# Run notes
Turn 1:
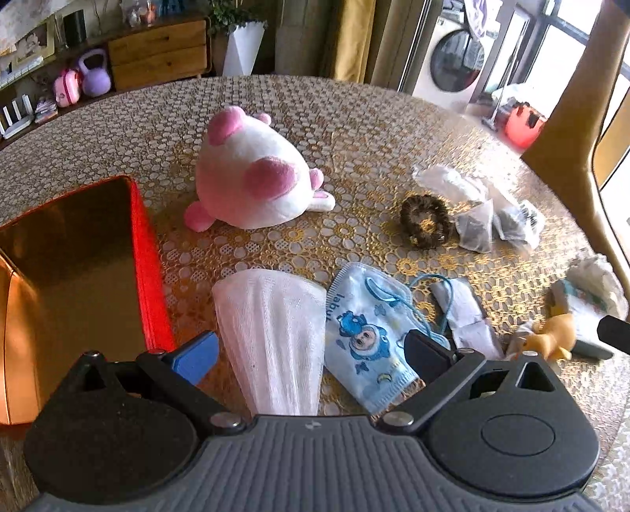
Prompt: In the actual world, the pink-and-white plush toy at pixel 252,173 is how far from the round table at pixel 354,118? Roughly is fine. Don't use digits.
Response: Two hundred ninety-eight millimetres.

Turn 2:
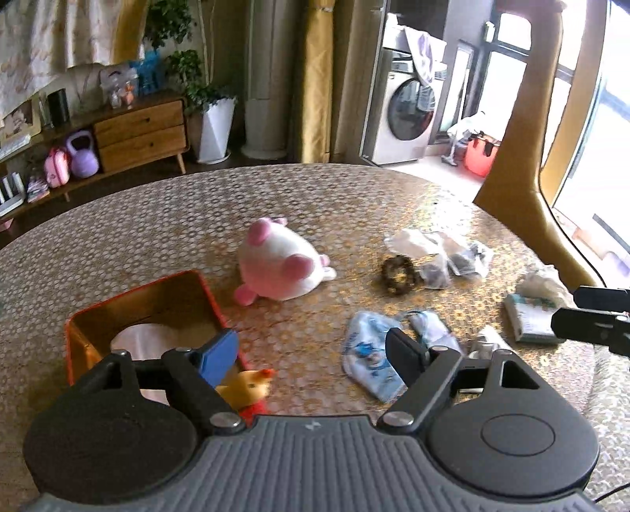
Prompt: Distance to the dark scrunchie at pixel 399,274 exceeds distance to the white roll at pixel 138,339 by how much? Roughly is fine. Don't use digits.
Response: One hundred fifty-two millimetres.

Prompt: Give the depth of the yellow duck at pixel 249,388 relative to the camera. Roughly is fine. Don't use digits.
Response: Two hundred twelve millimetres.

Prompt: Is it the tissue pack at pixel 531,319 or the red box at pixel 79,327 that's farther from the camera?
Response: The tissue pack.

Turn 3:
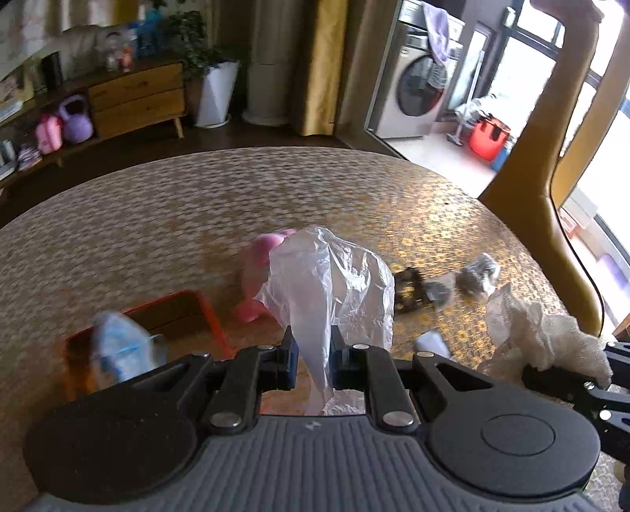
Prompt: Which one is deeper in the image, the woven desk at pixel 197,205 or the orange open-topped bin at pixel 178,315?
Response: The woven desk.

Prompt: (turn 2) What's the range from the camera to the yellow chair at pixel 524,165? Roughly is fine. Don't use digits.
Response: Six hundred ninety-eight millimetres.

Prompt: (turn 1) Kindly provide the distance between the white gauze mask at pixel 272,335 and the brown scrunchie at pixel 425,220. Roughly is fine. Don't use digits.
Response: Two hundred two millimetres.

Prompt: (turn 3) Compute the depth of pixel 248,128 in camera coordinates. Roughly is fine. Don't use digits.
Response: One thousand six hundred twenty-three millimetres.

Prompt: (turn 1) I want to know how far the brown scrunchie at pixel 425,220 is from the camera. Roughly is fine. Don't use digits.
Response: Two hundred ninety-four millimetres.

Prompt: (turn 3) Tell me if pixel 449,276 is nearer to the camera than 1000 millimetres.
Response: Yes.

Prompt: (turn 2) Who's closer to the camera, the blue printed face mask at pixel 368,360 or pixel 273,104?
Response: The blue printed face mask at pixel 368,360.

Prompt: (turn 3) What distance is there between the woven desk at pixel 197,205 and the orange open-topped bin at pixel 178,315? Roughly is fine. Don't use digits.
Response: Two hundred twenty-four millimetres.

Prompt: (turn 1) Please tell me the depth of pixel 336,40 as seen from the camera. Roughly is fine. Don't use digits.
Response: One thousand one hundred sixty-seven millimetres.

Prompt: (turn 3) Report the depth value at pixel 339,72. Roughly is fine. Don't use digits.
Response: One thousand three hundred fifty-eight millimetres.

